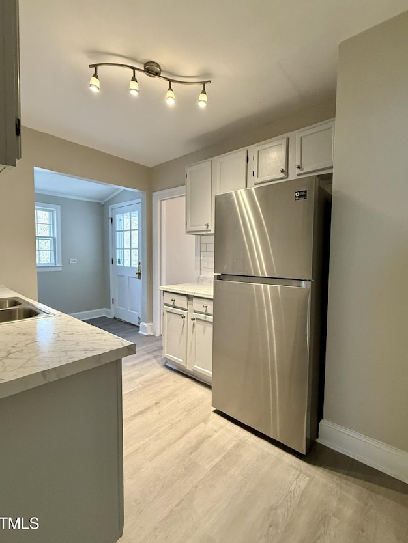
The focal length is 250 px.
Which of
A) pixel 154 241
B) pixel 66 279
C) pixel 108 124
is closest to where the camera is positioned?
pixel 108 124

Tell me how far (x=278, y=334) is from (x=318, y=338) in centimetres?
27

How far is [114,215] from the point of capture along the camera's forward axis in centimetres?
466

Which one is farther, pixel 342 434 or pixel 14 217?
pixel 14 217

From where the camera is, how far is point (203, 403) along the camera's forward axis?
211 centimetres

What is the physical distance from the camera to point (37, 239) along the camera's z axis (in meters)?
4.15

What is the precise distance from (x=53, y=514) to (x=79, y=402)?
32 cm

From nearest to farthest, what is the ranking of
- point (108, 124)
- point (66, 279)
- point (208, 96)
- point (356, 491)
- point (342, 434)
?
point (356, 491) < point (342, 434) < point (208, 96) < point (108, 124) < point (66, 279)

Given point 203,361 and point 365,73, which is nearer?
point 365,73

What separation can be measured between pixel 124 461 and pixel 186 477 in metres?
0.39

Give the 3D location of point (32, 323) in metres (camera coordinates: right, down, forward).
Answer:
(-0.81, 0.24, 1.20)

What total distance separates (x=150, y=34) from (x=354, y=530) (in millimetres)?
2779

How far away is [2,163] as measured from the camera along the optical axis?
80 cm

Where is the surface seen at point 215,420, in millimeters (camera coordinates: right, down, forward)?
(86, 1120, 1899)

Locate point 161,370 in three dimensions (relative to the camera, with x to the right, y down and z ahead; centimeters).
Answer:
(-45, 106, 270)

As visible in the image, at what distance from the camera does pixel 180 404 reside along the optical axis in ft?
6.87

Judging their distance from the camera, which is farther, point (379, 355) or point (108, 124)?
point (108, 124)

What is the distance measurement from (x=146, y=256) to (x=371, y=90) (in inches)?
122

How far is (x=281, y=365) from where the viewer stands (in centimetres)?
158

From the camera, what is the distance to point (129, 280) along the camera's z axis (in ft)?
14.6

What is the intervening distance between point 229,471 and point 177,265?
2.89 m

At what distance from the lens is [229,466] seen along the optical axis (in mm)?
1494

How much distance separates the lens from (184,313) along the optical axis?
2.47 m
